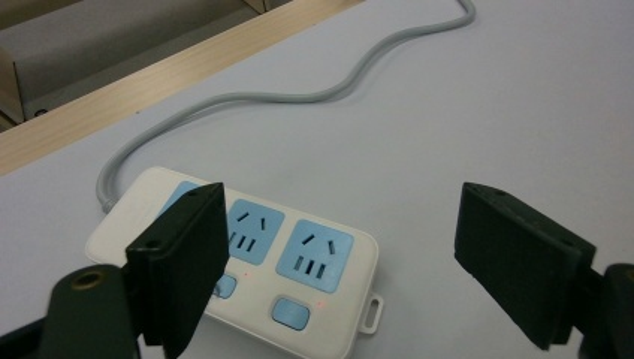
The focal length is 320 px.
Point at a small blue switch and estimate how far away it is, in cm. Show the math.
Position in the image: (292, 314)
Endpoints: (275, 307), (307, 321)
Apparent span = √((307 - 275)² + (321 - 307)²) = 35 px
Actual span ≈ 1.7 cm
Depth = focal length × actual span / apparent span = 320 × 1.7 / 35 = 15.5 cm
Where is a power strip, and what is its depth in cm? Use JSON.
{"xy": [293, 295], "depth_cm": 16.5}
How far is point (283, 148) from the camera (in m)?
0.258
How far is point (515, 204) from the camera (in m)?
0.084
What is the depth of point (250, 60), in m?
0.327
